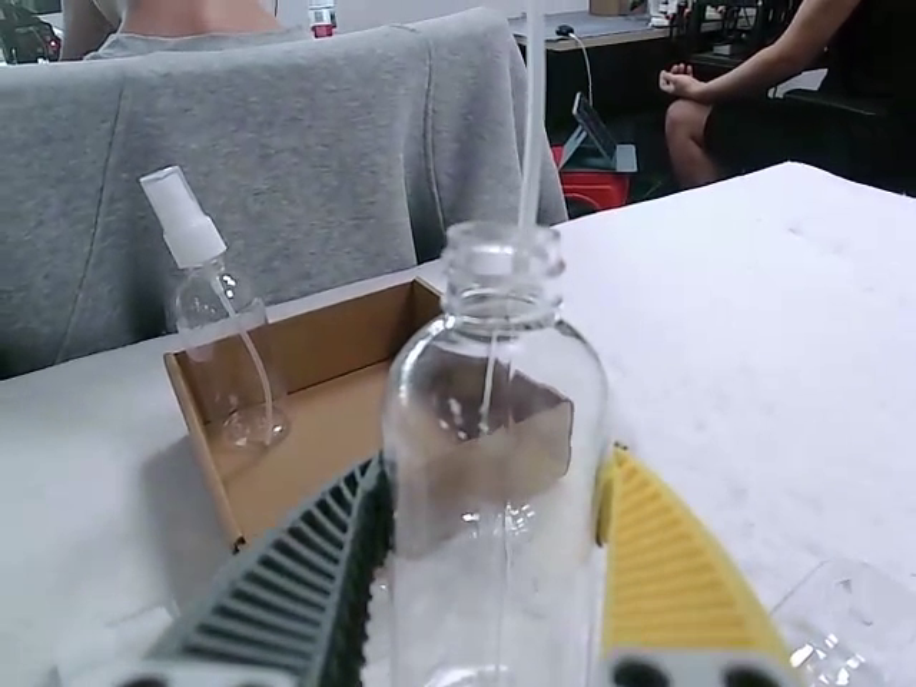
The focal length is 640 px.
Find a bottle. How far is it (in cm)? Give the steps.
Pixel: (494, 418)
Opposite edges: (385, 455), (606, 455)
Apparent size = 606 − 385 = 221 px
True size ≈ 3.9 cm
Distance = focal length × true size / apparent size = 640 × 3.9 / 221 = 11.3 cm
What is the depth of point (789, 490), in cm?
33.4
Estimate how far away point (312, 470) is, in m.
0.38
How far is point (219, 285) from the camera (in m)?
0.34
